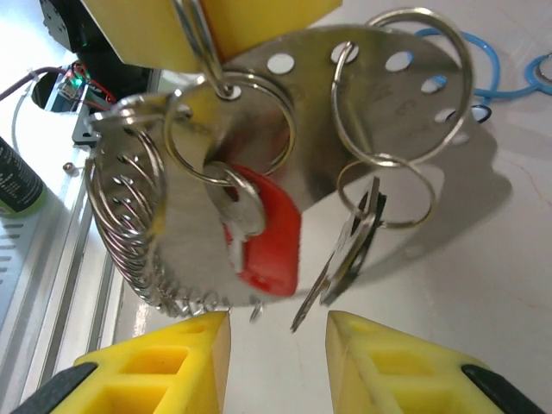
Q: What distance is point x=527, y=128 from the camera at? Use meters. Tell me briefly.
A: 0.395 m from the camera.
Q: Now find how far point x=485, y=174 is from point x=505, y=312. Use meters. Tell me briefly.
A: Looks like 0.147 m.
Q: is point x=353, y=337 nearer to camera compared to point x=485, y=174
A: Yes.
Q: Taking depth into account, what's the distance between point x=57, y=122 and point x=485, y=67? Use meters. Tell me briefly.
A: Around 0.541 m.
